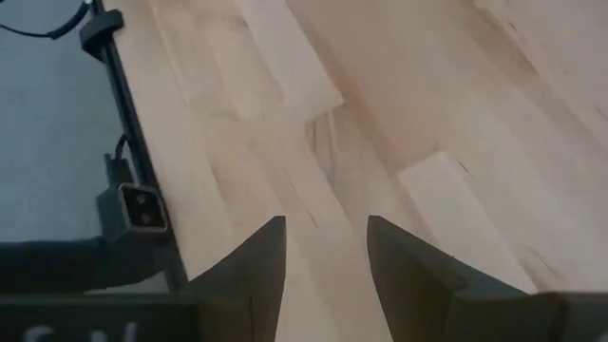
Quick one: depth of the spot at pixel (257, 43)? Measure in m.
about 0.319 meters
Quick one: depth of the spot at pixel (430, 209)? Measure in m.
about 0.235 meters
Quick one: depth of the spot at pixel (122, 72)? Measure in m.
about 0.364 meters
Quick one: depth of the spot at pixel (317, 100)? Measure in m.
about 0.284 meters
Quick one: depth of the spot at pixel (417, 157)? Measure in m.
about 0.247 meters
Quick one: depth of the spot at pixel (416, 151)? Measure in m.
about 0.248 meters
